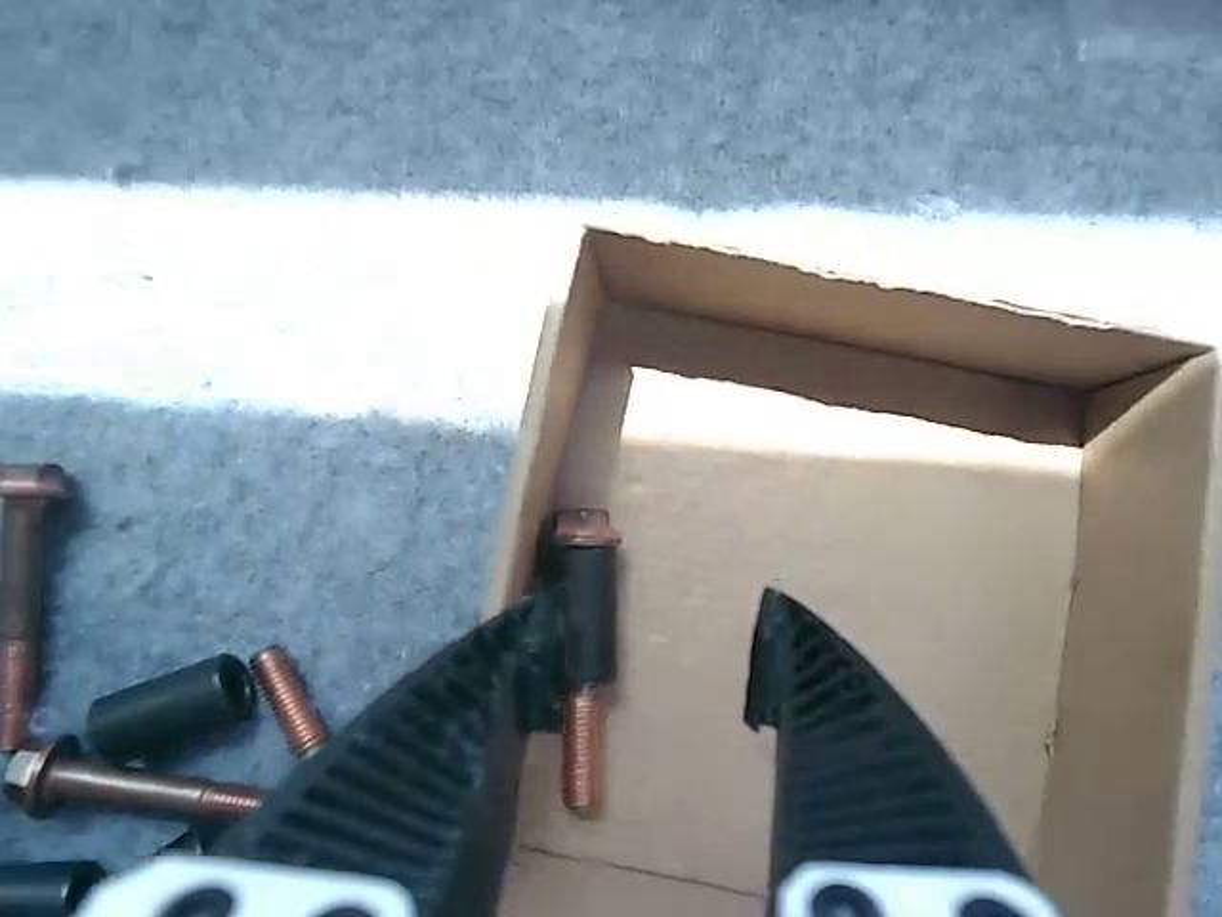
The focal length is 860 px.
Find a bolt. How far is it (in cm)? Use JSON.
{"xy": [27, 486], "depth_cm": 21.6}
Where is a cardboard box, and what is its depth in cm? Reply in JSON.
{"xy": [978, 482], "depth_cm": 23.7}
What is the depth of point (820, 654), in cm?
11.4
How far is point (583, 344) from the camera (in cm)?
22.5
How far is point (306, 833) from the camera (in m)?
0.08
